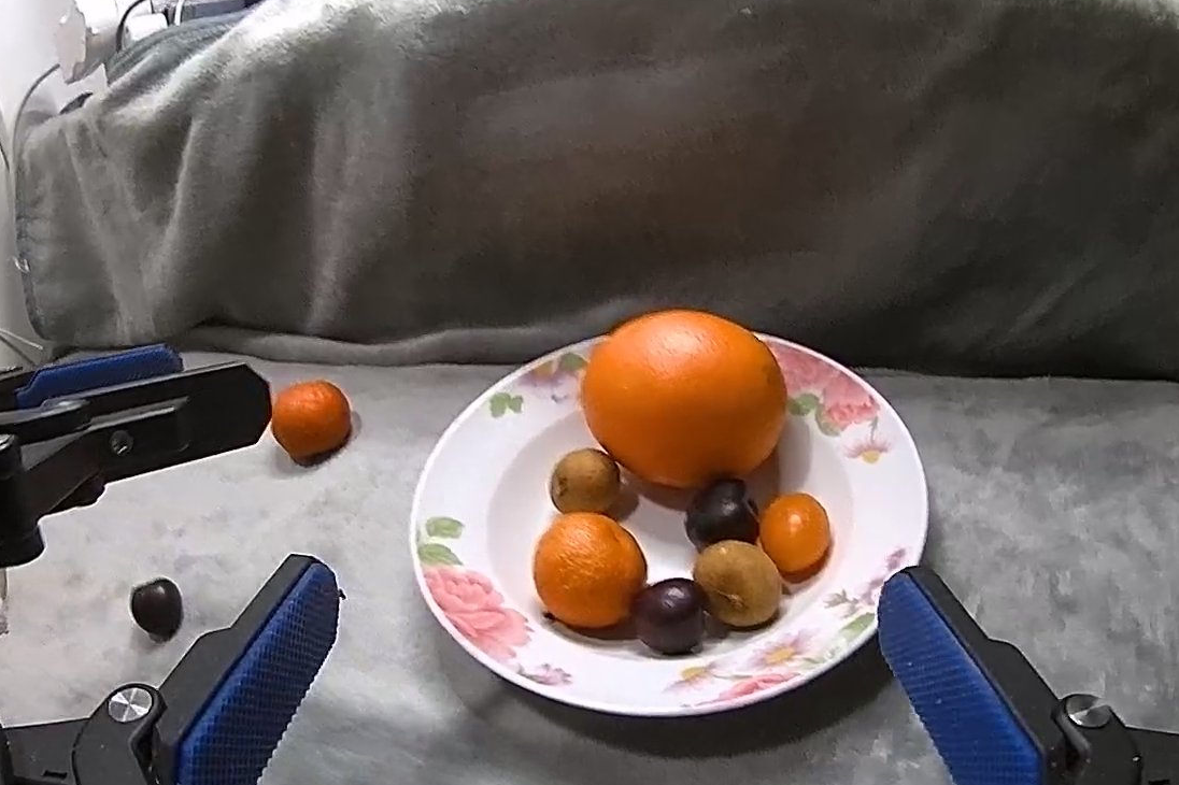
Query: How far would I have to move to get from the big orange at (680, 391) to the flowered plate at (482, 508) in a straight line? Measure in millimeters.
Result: 85 millimeters.
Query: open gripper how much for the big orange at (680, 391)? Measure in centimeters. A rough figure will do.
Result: 7 centimeters.
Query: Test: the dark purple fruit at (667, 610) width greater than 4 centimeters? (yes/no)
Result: No.
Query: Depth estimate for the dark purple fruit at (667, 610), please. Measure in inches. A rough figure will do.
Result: 7 inches.
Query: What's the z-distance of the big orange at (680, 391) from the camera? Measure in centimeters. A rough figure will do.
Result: 22 centimeters.
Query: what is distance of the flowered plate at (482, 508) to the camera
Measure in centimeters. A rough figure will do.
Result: 24 centimeters.
